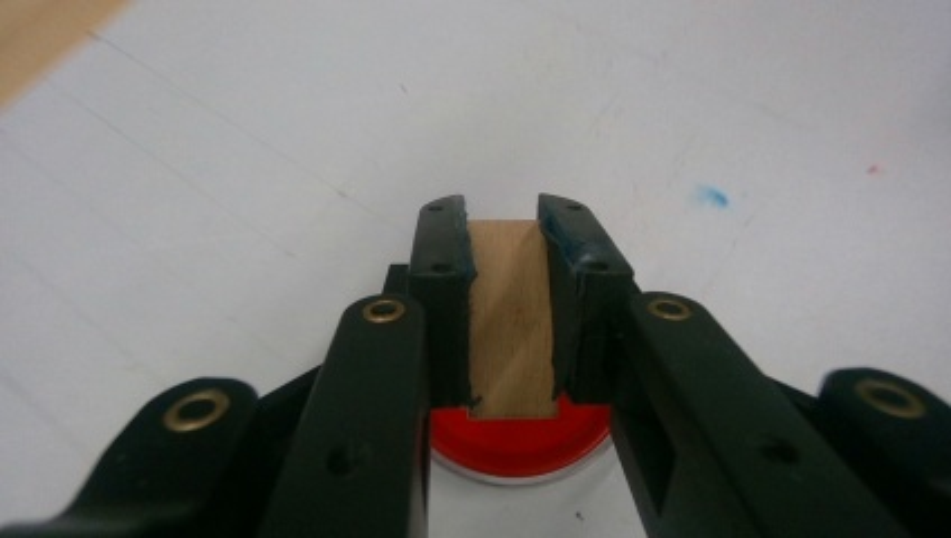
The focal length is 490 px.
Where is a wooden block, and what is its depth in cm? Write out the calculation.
Position in the image: (510, 323)
Edges: (506, 223), (513, 418)
Size in pixels = √((513 - 506)² + (418 - 223)²) = 195 px
Real size ≈ 3.9 cm
Distance = focal length · real size / size in pixels = 490 · 3.9 / 195 = 9.8 cm
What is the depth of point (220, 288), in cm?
17.6
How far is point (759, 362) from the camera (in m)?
0.16
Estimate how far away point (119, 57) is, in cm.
21.8
